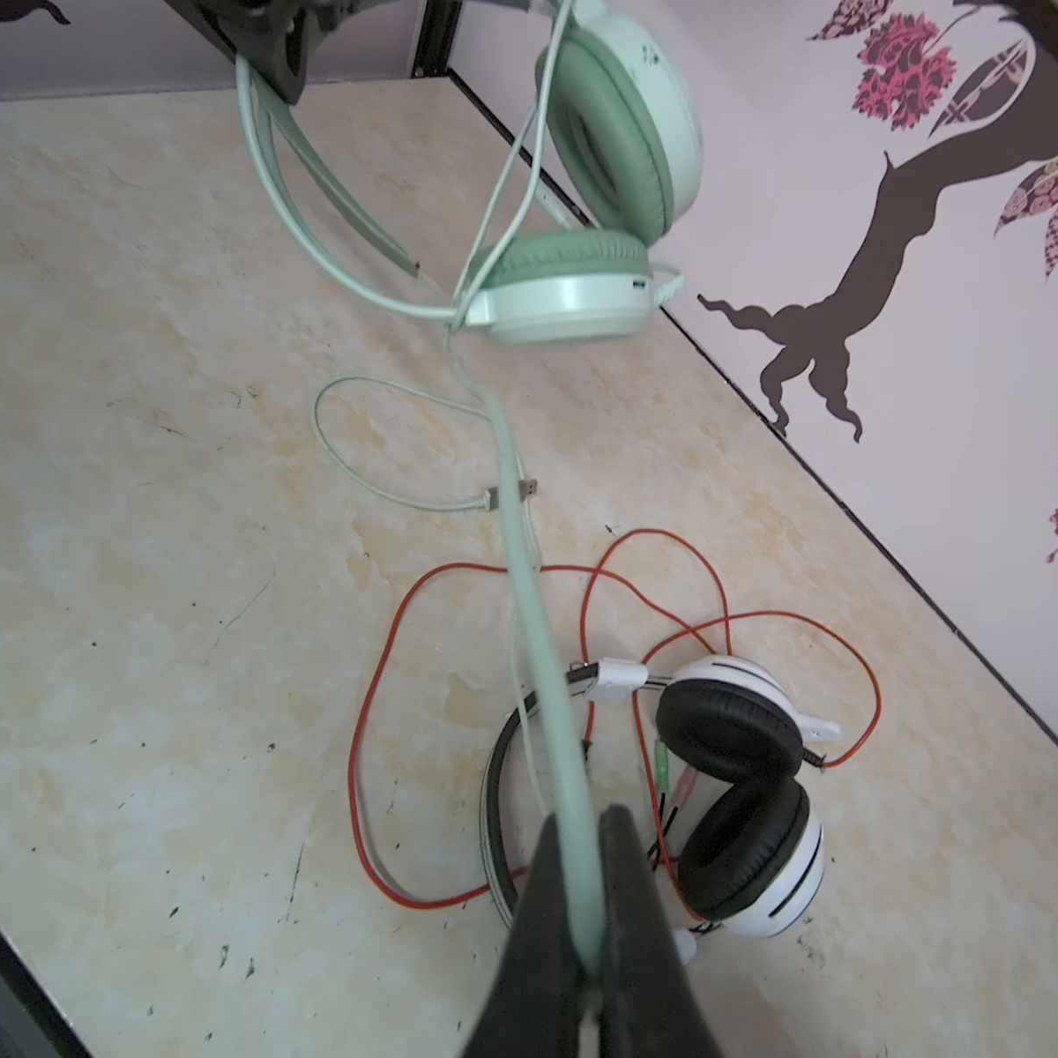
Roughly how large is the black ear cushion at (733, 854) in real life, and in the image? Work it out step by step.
True size ≈ 9.4 cm
Edge pixels: (693, 908), (790, 778)
Size in pixels = √((790 − 693)² + (908 − 778)²) = 162 px
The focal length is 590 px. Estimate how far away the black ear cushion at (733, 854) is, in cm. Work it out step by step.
Depth = focal length × true size / size in pixels = 590 × 9.4 / 162 = 34.2 cm
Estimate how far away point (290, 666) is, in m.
0.360
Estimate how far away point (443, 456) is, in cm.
48.3
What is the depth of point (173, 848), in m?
0.299
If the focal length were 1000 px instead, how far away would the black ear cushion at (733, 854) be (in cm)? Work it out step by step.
Depth = focal length × true size / size in pixels = 1000 × 9.4 / 162 = 58.0 cm
